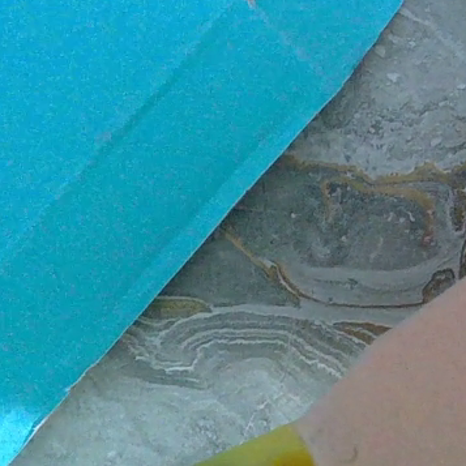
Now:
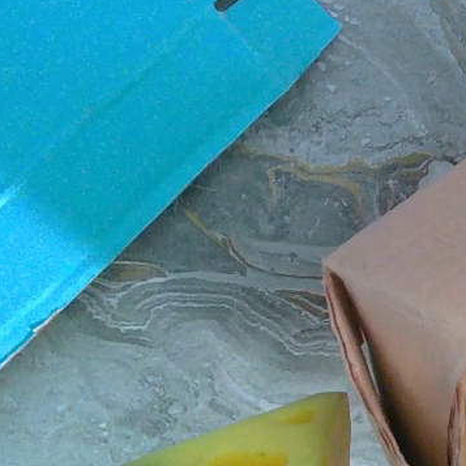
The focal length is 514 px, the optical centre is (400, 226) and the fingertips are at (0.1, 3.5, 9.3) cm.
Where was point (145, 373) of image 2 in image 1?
[195, 417]
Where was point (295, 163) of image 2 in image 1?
[352, 173]
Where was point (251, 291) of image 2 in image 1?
[306, 325]
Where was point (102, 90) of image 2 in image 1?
[115, 112]
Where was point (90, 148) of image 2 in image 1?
[107, 182]
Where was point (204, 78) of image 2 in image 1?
[234, 88]
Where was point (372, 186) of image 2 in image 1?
[445, 195]
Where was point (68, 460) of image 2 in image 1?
out of view
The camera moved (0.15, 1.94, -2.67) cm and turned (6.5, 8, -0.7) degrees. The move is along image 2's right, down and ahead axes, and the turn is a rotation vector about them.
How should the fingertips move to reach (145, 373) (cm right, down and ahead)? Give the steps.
Match in image 1: (195, 417)
Lens distortion: small
Without the rotation = (195, 417) rotated by (-6.5, -8, 0.7) degrees = (89, 500)
Shift in y = 500 - 373 = 127 px
Pixels from centre = 500 - 226 = 274 px
Depth = (focal length × move down - pixels from centre × move ahead) / shift = (514 × 1.94 - 274 × (-2.67)) / 127 = (997.16 - (-731.58)) / 127 = 1728.74 / 127 = 13.6 cm
Right of the camera = (x - centre x) × depth / focal length = (145 - 400) × 13.6 / 514 = -6.7 cm
Down from the camera = (y - centre y) × depth / focal length = (373 - 226) × 13.6 / 514 = 3.9 cm
From the fingertips = (right, down, depth) - fingertips = (-6.7, 3.9, 13.6) - (0.1, 3.5, 9.3) = (-6.8, 0.4, 4.3) cm
Between the fingers? no
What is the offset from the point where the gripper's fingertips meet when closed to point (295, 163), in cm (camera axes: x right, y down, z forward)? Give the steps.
Match in image 1: (352, 173)
Lens distortion: small
Without the rotation = (352, 173) rotated by (-6.5, -8, 0.7) degrees = (279, 230)
Shift in y = 230 - 163 = 67 px
Pixels from centre = 230 - 226 = 4 px
Depth = (focal length × move down - pixels from centre × move ahead) / shift = (514 × 1.94 - 4 × (-2.67)) / 67 = (997.16 - (-10.68)) / 67 = 1007.84 / 67 = 15.0 cm
Right of the camera = (x - centre x) × depth / focal length = (295 - 400) × 15.0 / 514 = -3.1 cm
Down from the camera = (y - centre y) × depth / focal length = (163 - 226) × 15.0 / 514 = -1.8 cm
From the fingertips = (right, down, depth) - fingertips = (-3.1, -1.8, 15.0) - (0.1, 3.5, 9.3) = (-3.2, -5.3, 5.7) cm
Between the fingers? no
